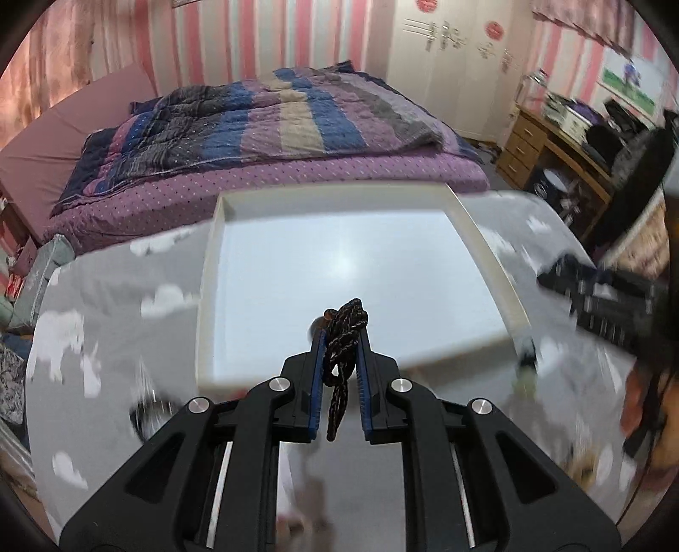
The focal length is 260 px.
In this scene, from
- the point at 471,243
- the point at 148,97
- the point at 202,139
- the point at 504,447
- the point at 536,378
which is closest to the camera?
the point at 504,447

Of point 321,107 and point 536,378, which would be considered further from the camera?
point 321,107

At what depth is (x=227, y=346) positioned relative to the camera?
22.7cm

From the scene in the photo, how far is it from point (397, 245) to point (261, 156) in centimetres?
77.4

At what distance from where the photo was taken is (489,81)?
70.21 inches

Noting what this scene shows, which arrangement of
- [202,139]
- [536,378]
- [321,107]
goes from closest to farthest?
[536,378] < [202,139] < [321,107]

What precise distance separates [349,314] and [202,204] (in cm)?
90.9

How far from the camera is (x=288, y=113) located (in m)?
1.11

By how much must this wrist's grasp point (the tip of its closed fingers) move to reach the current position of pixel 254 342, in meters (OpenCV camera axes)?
(-0.080, 0.032, 0.102)

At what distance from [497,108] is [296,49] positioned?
2155 mm

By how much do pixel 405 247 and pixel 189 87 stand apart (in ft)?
5.71

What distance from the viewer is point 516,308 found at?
0.817 ft

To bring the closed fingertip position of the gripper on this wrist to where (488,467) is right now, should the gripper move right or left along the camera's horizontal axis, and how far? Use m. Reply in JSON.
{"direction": "right", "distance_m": 0.034}

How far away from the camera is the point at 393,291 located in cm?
28.1

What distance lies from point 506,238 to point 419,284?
19.7 centimetres

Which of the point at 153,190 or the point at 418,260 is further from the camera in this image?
the point at 153,190

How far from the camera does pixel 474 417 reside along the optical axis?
56 millimetres

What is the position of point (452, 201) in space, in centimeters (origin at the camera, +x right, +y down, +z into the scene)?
(16.8, -10.4, 35.5)

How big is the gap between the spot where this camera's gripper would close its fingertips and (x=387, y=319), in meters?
0.14

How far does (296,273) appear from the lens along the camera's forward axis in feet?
0.93

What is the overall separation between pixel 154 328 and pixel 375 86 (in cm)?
204.2

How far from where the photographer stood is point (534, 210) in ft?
1.39

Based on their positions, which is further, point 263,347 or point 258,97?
point 258,97

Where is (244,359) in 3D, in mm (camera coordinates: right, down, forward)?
(-87, 81, 222)

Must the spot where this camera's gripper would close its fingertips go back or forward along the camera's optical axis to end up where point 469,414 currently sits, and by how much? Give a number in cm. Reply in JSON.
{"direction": "back", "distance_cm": 7.2}

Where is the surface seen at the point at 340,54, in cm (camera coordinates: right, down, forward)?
(1.9, -215.4, 196.0)

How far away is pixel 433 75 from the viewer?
1.75m
